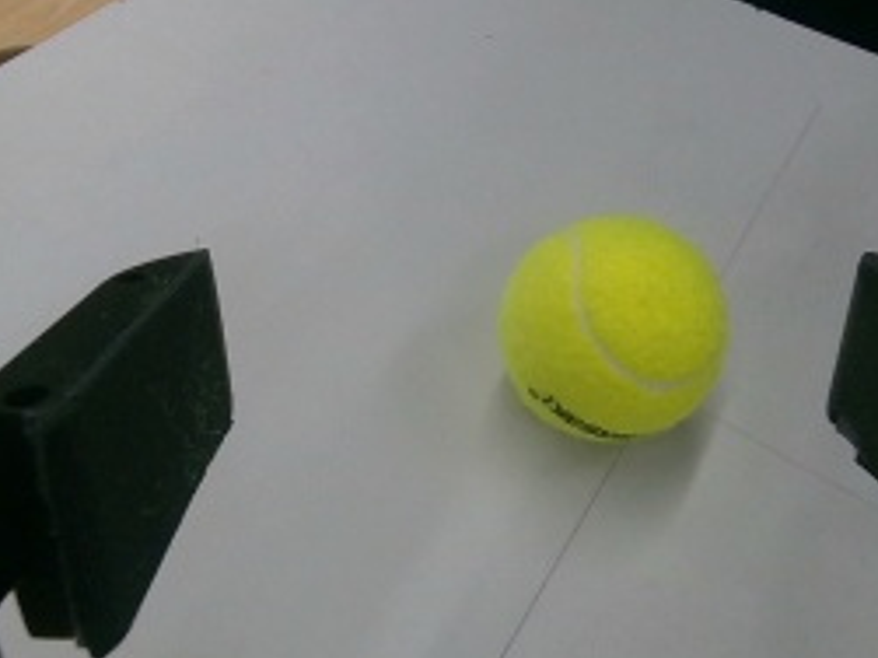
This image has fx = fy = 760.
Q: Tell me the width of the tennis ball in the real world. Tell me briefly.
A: Probably around 0.064 meters.
